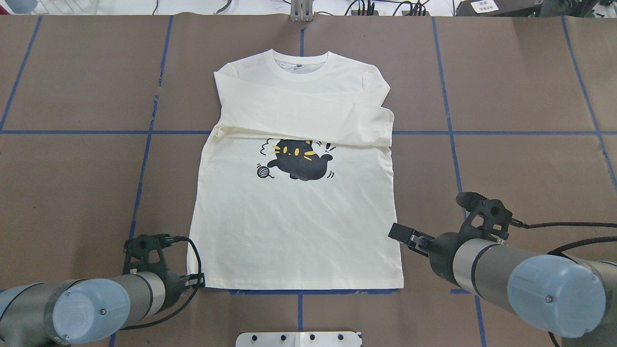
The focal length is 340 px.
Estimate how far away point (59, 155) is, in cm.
86.4
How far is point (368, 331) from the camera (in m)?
0.731
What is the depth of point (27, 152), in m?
0.864
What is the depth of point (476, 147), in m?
0.890
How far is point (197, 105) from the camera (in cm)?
93.0
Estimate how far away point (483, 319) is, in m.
0.740
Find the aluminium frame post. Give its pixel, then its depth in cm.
(301, 10), 99.1 cm
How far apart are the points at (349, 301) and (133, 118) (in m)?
0.725
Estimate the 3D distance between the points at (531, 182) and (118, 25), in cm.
125.3
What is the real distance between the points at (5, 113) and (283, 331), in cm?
92.3
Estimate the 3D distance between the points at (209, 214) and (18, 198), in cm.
47.1
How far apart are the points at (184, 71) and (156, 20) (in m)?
0.217
